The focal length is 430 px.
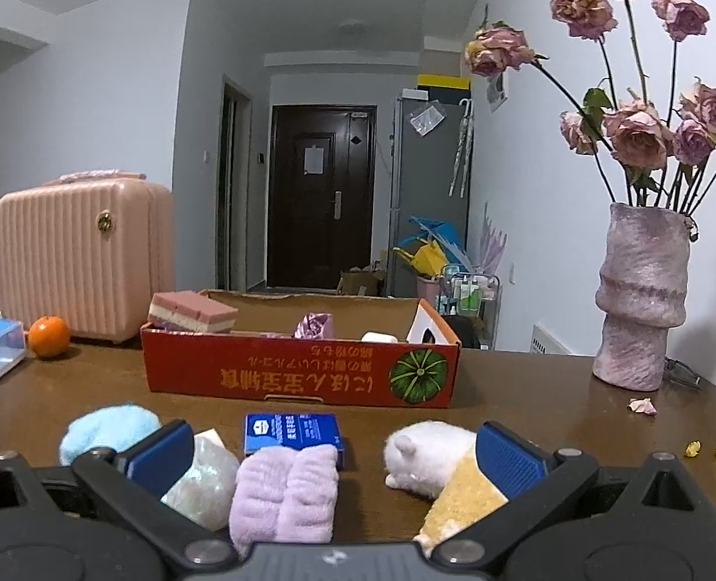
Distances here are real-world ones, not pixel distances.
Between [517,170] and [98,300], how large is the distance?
5.817ft

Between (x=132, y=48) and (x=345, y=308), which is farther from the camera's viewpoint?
(x=132, y=48)

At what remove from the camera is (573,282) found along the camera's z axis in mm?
1204

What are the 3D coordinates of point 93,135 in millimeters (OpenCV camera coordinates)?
(-1887, -1167, 2579)

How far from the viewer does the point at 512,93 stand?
1.84 metres

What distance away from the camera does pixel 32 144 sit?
2.60 metres

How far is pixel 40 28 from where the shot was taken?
2315mm

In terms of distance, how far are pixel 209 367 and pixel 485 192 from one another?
2.36 metres

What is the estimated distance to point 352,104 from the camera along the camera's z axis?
179.87 inches

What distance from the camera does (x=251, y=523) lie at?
0.20 metres

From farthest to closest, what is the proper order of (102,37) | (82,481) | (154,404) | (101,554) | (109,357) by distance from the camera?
(102,37)
(109,357)
(154,404)
(82,481)
(101,554)

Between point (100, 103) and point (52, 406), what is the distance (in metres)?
3.05

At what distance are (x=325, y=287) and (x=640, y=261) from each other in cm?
458.5

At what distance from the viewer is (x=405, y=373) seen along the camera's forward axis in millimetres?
423

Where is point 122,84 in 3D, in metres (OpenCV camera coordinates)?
(-1.639, -1.508, 2.507)

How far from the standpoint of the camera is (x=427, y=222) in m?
2.80

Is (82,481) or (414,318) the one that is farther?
(414,318)

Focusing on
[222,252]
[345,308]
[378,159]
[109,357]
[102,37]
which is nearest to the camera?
[109,357]

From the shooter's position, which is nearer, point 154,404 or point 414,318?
point 154,404

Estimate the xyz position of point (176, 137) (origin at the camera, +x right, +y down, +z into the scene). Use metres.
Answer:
(-1.202, -1.051, 2.622)

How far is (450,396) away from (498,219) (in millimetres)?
1879

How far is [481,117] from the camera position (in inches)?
102.00

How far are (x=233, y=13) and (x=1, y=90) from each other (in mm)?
2203
